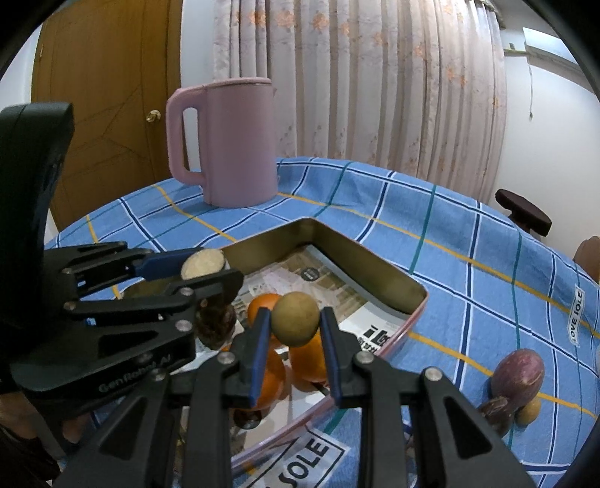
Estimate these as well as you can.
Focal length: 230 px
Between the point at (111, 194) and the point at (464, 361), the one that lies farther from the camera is the point at (111, 194).
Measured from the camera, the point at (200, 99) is 0.262 m away.
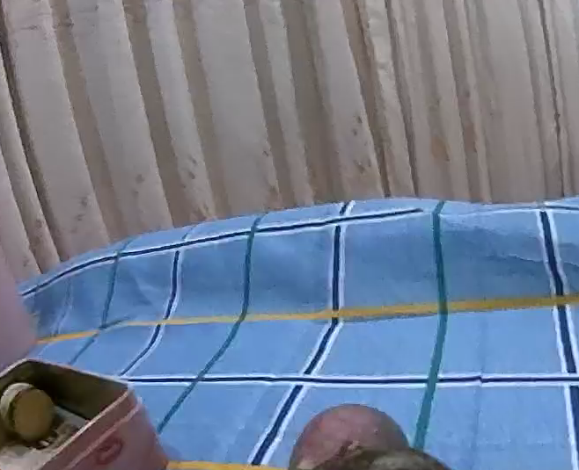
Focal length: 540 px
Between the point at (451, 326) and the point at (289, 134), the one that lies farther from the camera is the point at (289, 134).
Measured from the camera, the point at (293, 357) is 0.339 m away.
